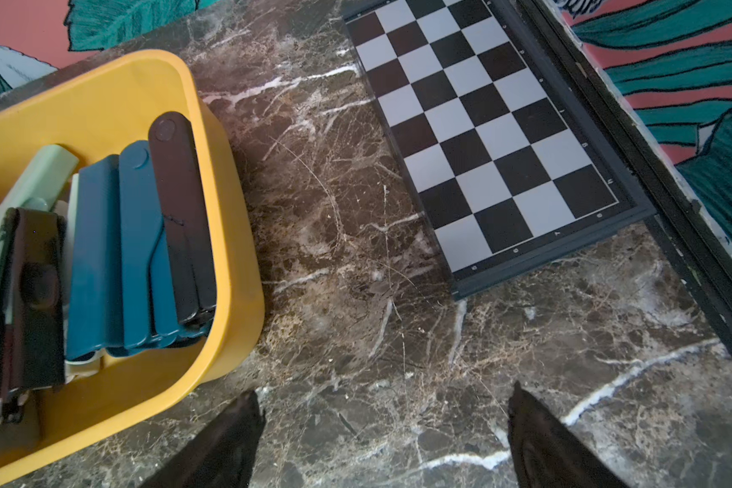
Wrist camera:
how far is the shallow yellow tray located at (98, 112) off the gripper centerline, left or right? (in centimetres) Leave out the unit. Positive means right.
-24.3
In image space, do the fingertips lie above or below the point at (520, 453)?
above
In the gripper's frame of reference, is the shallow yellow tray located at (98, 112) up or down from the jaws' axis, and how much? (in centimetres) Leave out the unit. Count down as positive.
-7.1
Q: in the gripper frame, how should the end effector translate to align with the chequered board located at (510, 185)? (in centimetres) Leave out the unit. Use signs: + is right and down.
(8.5, -3.4)
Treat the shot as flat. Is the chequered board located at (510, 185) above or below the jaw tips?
above
